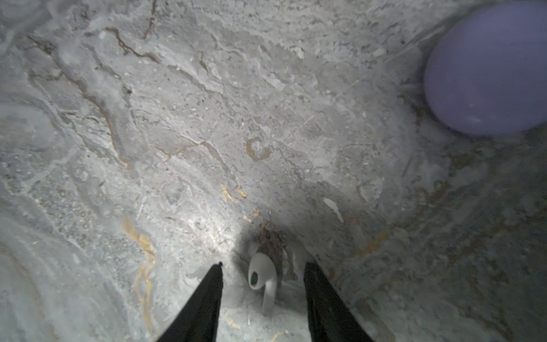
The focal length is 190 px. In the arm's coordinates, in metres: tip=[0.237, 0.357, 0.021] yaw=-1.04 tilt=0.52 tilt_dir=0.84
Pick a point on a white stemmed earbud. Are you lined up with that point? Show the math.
White stemmed earbud: pixel (263, 279)
Spot straight below the gripper: (263, 269)
Gap right in the image ≈ 0.000 m
Gap up in the image ≈ -0.004 m
Image right, in the arm's axes = (cos(yaw), sin(yaw)) = (cos(-1.04), sin(-1.04)) = (0.506, -0.862)
Image up, in the arm's axes = (-sin(yaw), cos(yaw)) = (0.862, 0.506)
Move = gap right × image right + gap up × image up = 0.000 × (0.506, -0.862) + (-0.004) × (0.862, 0.506) = (-0.003, -0.002) m
Target = tip + move = (0.237, 0.357) + (-0.003, -0.002) = (0.234, 0.355) m
Distance to move = √((-0.003)² + (-0.002)²) = 0.004 m
Lined up (within 0.02 m)? 0.004 < 0.02, so yes
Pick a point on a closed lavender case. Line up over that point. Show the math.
Closed lavender case: pixel (488, 67)
Spot straight below the gripper: (263, 269)
Gap right in the image ≈ 0.092 m
Gap up in the image ≈ 0.085 m
Image right, in the arm's axes = (cos(yaw), sin(yaw)) = (cos(-1.04), sin(-1.04)) = (0.506, -0.862)
Image up, in the arm's axes = (-sin(yaw), cos(yaw)) = (0.862, 0.506)
Move = gap right × image right + gap up × image up = 0.092 × (0.506, -0.862) + 0.085 × (0.862, 0.506) = (0.120, -0.036) m
Target = tip + move = (0.237, 0.357) + (0.120, -0.036) = (0.357, 0.321) m
Distance to move = √(0.120² + (-0.036)²) = 0.125 m
Lined up to begin with (within 0.02 m)? 0.125 ≥ 0.02, so no
